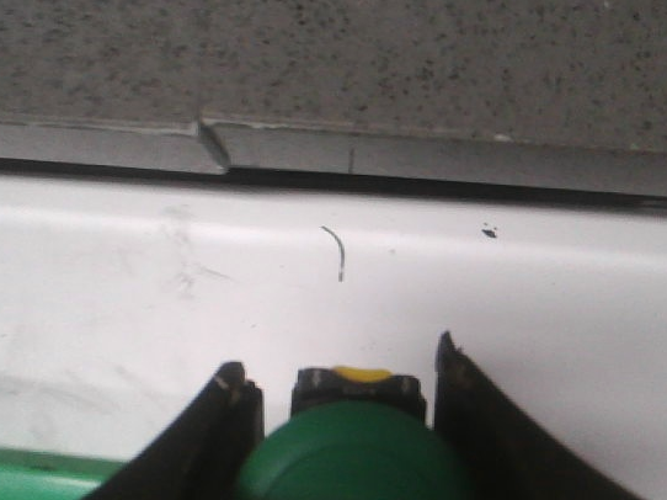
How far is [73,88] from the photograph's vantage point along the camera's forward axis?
201 millimetres

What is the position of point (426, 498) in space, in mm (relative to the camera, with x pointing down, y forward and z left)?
(35, 86, -13)

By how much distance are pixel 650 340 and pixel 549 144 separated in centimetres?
12.5

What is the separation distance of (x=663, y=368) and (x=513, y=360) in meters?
0.063

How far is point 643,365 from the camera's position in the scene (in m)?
0.263

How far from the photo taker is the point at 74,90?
200 mm

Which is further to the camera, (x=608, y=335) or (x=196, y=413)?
(x=608, y=335)

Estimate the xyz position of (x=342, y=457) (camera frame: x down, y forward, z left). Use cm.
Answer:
(3.0, 8.8, -0.1)

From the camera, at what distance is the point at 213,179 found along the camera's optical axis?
29.1 cm

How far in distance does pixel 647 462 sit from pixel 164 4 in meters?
0.259

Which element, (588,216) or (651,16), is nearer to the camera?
(651,16)

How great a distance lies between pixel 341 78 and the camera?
7.67 inches

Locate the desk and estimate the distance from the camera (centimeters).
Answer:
(129, 317), 27.9 centimeters

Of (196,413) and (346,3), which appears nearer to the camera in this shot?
(196,413)

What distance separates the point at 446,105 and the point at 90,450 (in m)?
0.206

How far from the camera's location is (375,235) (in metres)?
0.280

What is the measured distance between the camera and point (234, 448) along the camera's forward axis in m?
0.096

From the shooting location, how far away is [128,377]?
0.273 m
